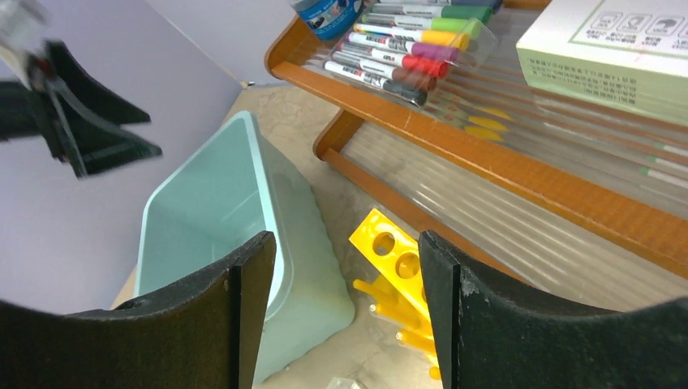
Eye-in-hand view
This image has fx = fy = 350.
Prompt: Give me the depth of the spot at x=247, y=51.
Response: 0.73m.

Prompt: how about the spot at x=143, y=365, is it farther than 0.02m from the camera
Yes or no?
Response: Yes.

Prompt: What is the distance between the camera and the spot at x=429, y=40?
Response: 0.26m.

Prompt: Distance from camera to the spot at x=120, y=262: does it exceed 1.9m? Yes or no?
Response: No.

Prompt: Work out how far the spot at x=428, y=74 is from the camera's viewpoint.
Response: 0.25m.

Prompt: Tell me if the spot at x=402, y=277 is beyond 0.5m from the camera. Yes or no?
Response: No.

